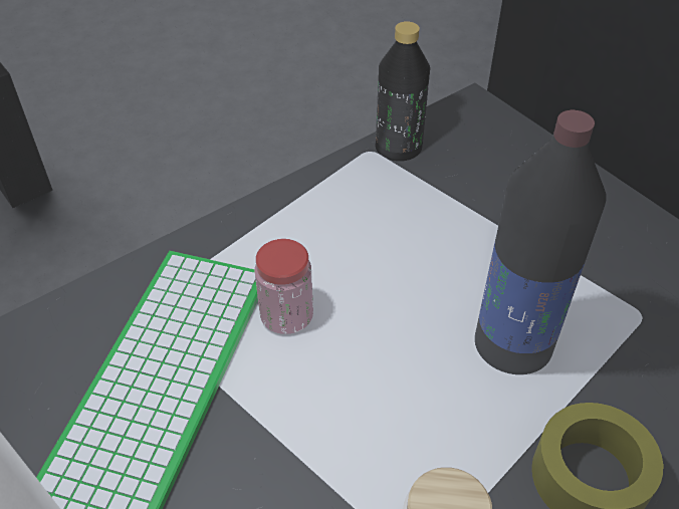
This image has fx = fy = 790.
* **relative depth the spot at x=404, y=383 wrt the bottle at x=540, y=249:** 14 cm
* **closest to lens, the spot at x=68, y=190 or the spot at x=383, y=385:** the spot at x=383, y=385
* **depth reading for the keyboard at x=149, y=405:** 81 cm
